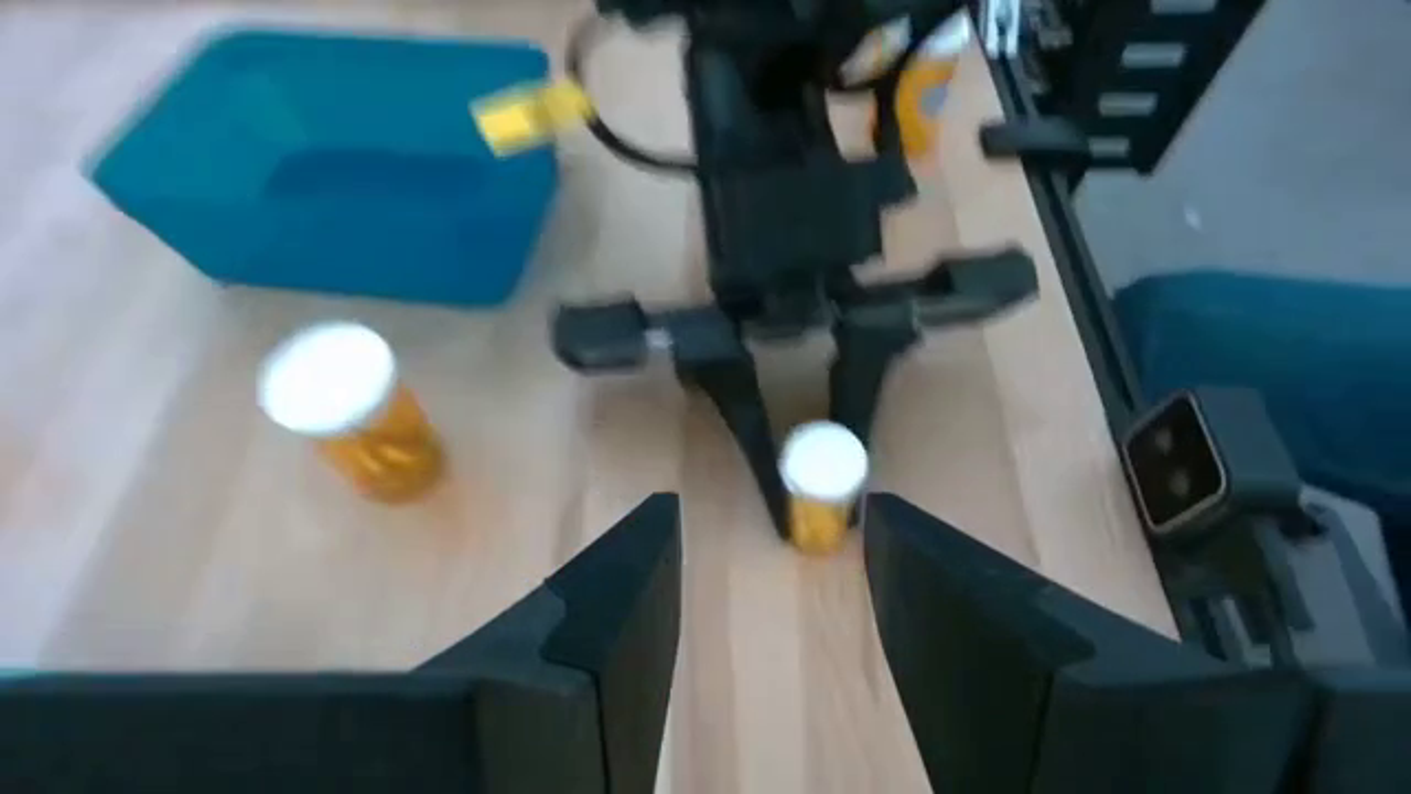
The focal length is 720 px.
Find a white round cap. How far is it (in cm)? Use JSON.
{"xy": [331, 367], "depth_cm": 24.9}
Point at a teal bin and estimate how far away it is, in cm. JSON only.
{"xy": [305, 166], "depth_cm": 40.5}
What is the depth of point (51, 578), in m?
0.277
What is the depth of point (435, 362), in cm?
33.0
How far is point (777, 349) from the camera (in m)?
0.330
